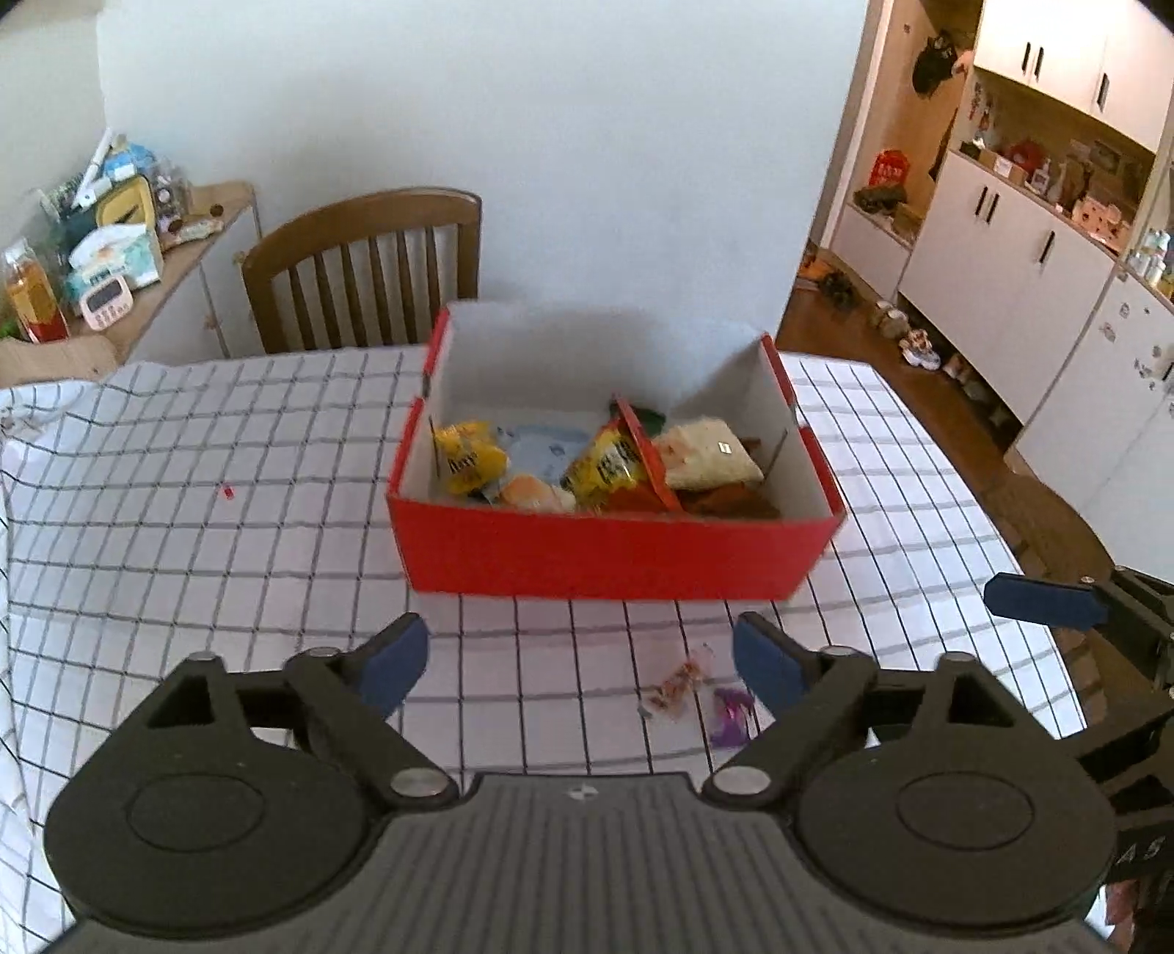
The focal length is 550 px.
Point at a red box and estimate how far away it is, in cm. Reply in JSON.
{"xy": [610, 555], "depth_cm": 32.3}
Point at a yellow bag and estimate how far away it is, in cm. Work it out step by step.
Position in the image: (470, 456)
Edges: (467, 421), (476, 495)
Span in the image = sqrt((476 - 467)**2 + (495 - 421)**2) = 75 px
Real span ~ 5.7 cm
Distance = focal length * real span / span in the image = 550 * 5.7 / 75 = 41.8 cm
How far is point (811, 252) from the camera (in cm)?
263.8
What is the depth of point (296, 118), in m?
0.77
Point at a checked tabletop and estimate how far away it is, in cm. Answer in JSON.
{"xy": [221, 529], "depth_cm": 37.7}
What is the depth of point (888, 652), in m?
0.36
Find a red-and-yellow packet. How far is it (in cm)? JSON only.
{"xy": [621, 463], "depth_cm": 36.9}
